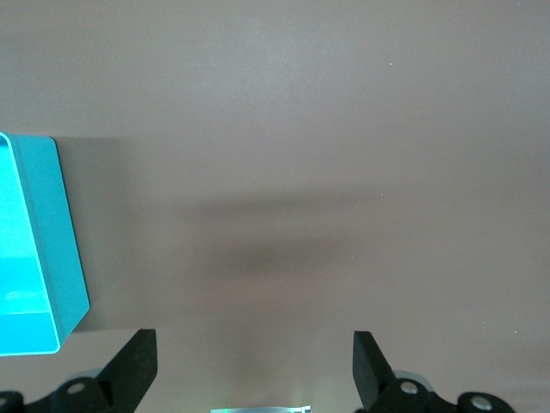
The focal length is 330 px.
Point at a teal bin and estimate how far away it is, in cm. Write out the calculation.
Pixel: (60, 296)
Endpoints: (44, 137), (44, 353)
Span in pixels = 353 - 137 = 216 px
Physical span ≈ 32.2 cm
Depth = focal length * physical span / span in pixels = 330 * 32.2 / 216 = 49.2 cm
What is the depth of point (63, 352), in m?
0.614
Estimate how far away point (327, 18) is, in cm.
46.7
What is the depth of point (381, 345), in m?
0.614
